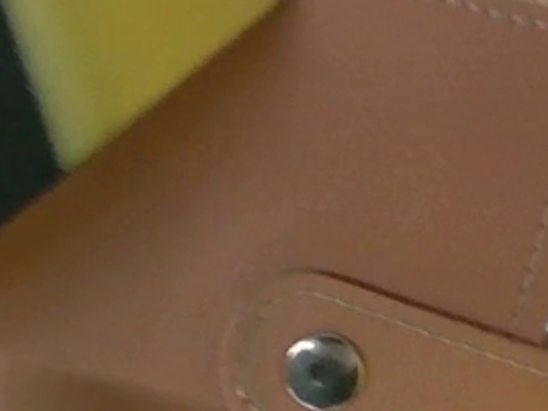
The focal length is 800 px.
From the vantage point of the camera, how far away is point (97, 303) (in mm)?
108

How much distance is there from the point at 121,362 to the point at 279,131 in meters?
0.04

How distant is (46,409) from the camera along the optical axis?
0.11 meters

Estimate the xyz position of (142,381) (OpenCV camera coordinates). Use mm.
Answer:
(-17, 23, 109)

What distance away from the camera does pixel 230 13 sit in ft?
0.30

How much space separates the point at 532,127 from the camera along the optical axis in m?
0.10

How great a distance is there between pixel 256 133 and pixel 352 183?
0.54 inches

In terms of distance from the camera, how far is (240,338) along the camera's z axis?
0.11m

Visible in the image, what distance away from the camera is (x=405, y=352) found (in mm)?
103

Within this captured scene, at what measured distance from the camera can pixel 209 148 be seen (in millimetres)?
103

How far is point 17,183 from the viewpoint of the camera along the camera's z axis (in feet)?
0.26

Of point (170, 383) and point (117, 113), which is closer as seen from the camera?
point (117, 113)

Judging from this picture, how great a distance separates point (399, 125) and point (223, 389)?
1.63 inches

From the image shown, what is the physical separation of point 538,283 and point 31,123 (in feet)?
0.21

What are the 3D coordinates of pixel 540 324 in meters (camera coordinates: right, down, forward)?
(0.034, 0.015, 0.103)

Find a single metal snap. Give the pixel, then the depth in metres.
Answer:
(322, 371), 0.104 metres
